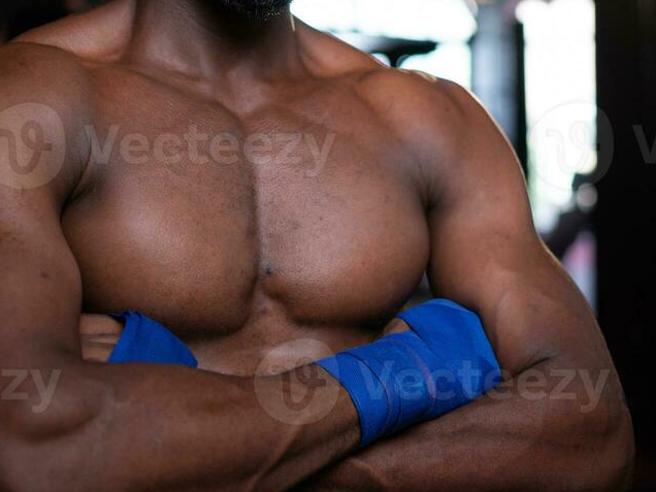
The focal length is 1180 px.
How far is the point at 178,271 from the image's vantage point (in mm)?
1249

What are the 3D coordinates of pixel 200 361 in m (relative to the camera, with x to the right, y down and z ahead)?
(-0.14, 0.12, 1.28)

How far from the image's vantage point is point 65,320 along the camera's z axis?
3.68ft

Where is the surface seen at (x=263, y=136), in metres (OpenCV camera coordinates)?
(-0.07, -0.13, 1.35)

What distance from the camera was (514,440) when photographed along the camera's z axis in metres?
1.22

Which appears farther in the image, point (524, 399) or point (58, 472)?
point (524, 399)

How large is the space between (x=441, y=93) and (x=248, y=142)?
0.89 feet

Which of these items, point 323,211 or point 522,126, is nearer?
point 323,211

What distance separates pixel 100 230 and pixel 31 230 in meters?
0.11

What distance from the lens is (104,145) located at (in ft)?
4.11

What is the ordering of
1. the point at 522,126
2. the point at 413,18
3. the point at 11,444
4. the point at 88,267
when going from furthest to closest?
1. the point at 413,18
2. the point at 522,126
3. the point at 88,267
4. the point at 11,444

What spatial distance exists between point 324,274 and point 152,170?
221 millimetres

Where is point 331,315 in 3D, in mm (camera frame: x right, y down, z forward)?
(4, 77, 1324)

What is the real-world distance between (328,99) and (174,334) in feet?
1.17

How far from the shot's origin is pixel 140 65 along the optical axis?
1.36 meters

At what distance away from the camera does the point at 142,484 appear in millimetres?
1052

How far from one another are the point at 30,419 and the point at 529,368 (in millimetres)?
532

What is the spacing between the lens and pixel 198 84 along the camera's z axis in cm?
137

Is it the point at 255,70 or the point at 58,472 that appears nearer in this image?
the point at 58,472

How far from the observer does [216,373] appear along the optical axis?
113 centimetres

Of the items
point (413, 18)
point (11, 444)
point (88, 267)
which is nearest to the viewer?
point (11, 444)

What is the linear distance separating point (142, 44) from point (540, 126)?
13450 millimetres

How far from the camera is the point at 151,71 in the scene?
135 centimetres
